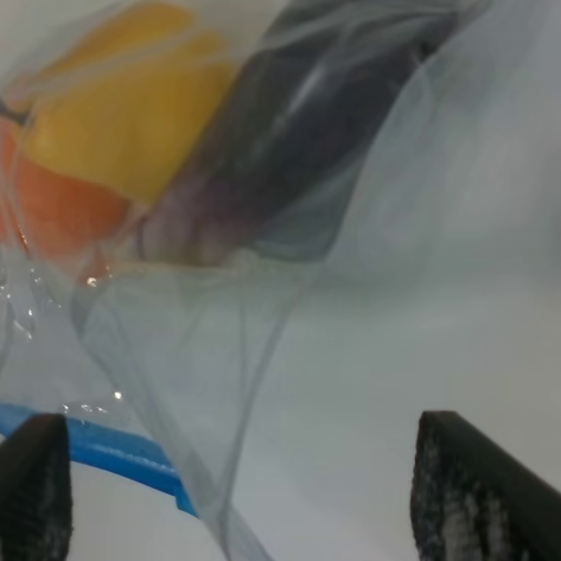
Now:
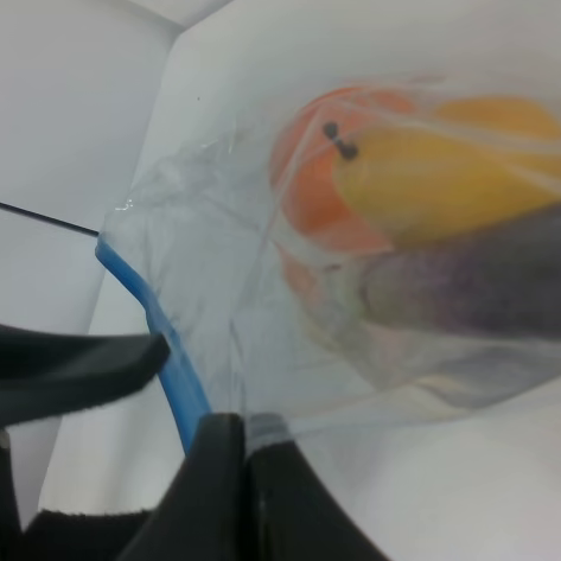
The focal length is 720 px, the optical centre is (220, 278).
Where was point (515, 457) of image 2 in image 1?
[214, 387]
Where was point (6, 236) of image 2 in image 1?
out of view
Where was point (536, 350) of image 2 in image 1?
[221, 280]
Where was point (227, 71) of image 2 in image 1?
out of view
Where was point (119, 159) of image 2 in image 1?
out of view
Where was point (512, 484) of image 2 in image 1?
[214, 414]
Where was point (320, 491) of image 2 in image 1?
on the gripper
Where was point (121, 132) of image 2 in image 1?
out of view
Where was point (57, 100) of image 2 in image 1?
out of view
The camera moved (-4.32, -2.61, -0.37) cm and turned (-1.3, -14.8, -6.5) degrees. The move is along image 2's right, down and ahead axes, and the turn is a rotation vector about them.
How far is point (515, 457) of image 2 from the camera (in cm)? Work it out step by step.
Match in image 1: (214, 387)
Lens distortion: small
With the camera's turn undone = (214, 387) rotated by (1.3, 14.8, 6.5) degrees = (391, 383)
Shift in x = 391 − 515 = -124 px
Pixels from centre = 391 − 220 = 171 px
Depth = (focal length × move right − pixels from centre × move ahead) / shift = (720 × (-4.32) − 171 × (-0.37)) / (-124) = (-3110.4 − (-63.27)) / (-124) = -3047.13 / (-124) = 24.6 cm
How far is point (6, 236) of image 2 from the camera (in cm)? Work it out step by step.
Match in image 1: out of view, so can't triangulate
Depth by eye ≈ 75.9 cm
